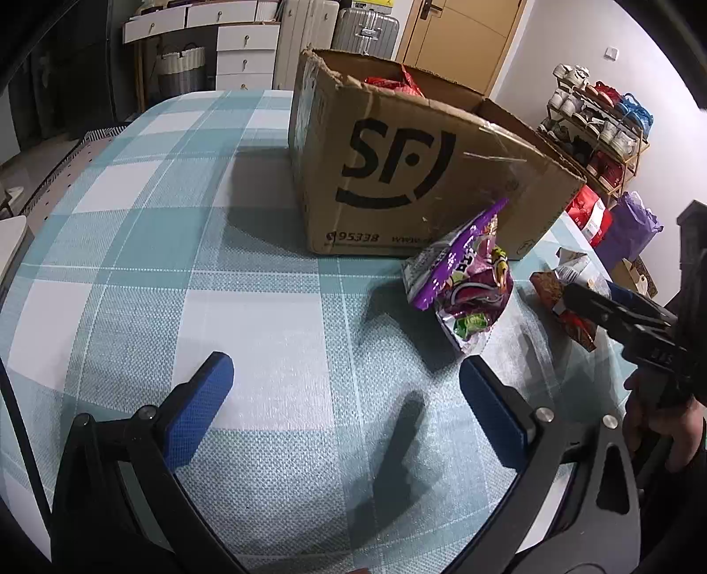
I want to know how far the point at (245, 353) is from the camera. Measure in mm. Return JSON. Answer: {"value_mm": 137}
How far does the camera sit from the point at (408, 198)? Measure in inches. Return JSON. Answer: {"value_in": 5.9}
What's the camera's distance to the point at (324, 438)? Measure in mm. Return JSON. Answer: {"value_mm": 119}
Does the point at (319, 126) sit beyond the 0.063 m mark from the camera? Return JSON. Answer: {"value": true}
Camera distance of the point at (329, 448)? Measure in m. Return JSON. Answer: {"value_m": 0.116}
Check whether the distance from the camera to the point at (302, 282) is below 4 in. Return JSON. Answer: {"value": false}
